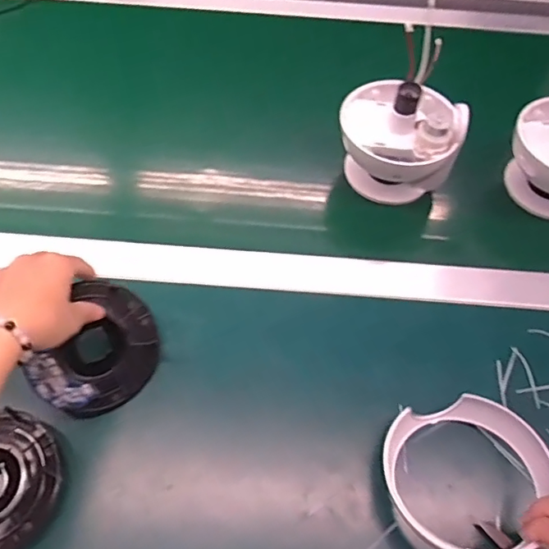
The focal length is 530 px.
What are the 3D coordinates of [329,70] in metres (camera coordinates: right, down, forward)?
(0.078, -0.289, 0.732)

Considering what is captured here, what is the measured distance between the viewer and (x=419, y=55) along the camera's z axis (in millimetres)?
524

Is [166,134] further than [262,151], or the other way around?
[166,134]

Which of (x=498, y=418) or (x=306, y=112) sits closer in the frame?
(x=498, y=418)

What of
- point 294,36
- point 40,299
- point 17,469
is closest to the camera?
point 40,299

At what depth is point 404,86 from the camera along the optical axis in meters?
0.49

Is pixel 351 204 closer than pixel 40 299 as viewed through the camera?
No

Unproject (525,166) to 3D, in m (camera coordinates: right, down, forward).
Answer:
(0.254, -0.109, 0.529)

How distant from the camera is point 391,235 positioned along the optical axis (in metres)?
0.67

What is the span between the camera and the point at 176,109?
3.084 feet

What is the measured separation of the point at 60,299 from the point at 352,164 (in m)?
0.33

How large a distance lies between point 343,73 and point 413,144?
26.1 centimetres

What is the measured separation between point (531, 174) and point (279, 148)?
444 millimetres

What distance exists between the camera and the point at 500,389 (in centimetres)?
45.5

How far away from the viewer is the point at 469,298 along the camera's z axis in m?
0.53

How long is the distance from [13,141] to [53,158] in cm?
8.6

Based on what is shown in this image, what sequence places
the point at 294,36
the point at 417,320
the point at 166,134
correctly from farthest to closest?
the point at 166,134, the point at 294,36, the point at 417,320

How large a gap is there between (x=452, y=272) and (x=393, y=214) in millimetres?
134

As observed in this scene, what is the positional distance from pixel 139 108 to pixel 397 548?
829 mm

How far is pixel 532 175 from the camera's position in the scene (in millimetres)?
527

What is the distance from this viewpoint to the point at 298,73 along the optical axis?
2.541ft

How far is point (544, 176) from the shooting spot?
1.702ft

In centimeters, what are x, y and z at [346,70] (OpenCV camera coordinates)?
(9.9, -27.8, 70.7)
